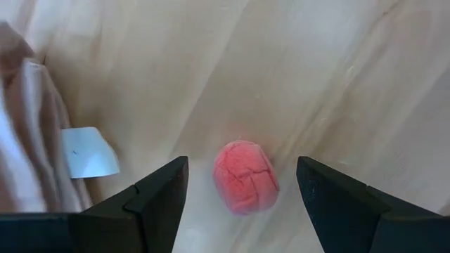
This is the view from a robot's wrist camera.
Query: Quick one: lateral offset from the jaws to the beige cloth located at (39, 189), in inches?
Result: left by 3.9
